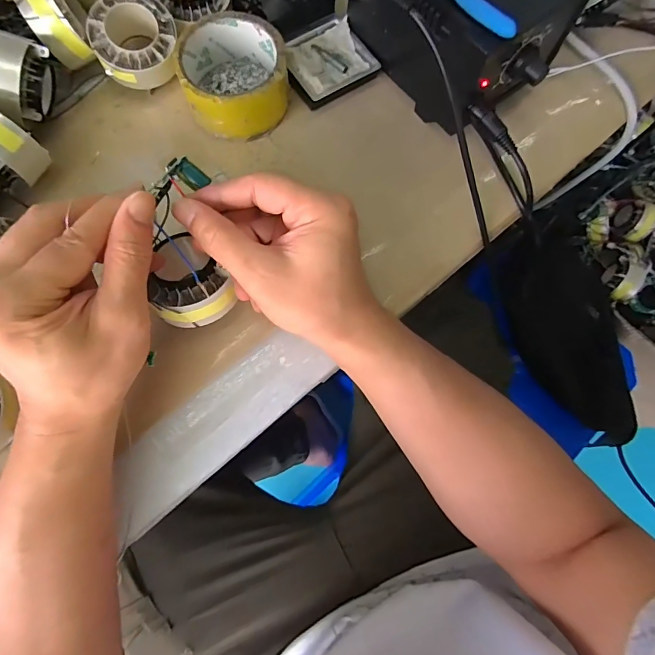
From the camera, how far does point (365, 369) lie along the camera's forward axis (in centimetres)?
26.9

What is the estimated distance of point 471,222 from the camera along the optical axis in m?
0.319

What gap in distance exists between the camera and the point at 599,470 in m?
0.617

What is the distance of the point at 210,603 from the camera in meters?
0.426

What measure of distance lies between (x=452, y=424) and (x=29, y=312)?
0.247 meters

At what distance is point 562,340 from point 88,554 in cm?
56.1

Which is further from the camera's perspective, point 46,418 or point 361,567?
point 361,567

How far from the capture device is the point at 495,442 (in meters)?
0.283

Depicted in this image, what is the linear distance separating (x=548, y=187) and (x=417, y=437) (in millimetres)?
234

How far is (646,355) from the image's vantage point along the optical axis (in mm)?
664

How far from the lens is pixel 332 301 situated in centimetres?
23.4

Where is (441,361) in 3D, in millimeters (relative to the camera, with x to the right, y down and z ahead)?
(77, 22, 284)

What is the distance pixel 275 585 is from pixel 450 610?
0.565ft

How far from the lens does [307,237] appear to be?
8.65 inches

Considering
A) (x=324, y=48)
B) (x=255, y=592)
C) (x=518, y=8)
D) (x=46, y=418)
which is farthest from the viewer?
(x=255, y=592)

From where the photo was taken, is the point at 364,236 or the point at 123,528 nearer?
the point at 123,528

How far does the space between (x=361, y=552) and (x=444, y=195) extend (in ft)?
1.160

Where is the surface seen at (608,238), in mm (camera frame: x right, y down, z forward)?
(479, -157, 701)

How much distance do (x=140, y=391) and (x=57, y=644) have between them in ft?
0.444

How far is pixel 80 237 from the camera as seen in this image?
0.637ft

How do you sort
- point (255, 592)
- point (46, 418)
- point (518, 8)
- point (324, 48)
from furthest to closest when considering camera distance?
point (255, 592)
point (324, 48)
point (518, 8)
point (46, 418)

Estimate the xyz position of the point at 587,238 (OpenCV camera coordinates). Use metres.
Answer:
(0.426, -0.151, 0.675)

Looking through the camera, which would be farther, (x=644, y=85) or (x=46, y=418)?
(x=644, y=85)
